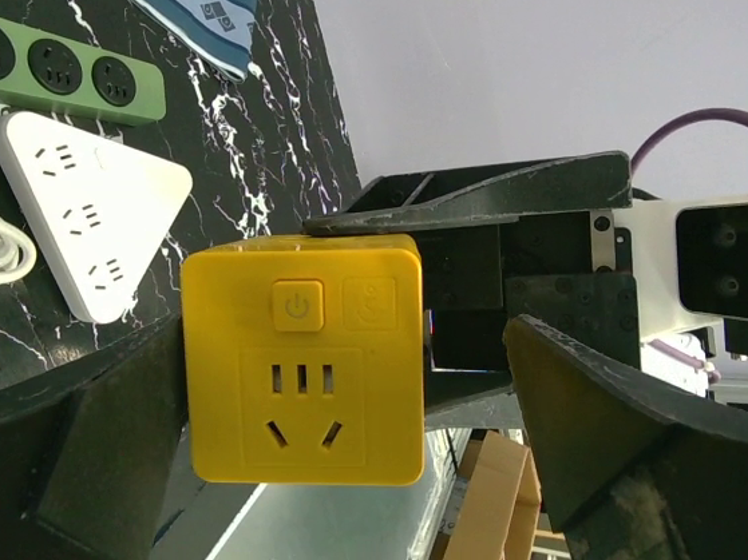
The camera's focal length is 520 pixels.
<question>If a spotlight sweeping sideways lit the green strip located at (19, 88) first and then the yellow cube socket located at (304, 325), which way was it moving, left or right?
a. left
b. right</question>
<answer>b.</answer>
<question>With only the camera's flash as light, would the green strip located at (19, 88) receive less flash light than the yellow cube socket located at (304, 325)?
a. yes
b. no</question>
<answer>a.</answer>
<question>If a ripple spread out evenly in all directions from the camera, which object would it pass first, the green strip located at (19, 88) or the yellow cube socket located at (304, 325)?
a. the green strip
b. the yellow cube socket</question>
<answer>b.</answer>
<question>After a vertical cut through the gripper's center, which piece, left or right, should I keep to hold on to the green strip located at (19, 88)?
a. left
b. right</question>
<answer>a.</answer>
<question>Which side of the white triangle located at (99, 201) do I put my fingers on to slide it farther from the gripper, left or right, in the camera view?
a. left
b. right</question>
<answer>b.</answer>
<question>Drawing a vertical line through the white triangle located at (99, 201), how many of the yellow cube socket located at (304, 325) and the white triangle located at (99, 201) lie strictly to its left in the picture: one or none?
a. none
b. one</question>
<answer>a.</answer>
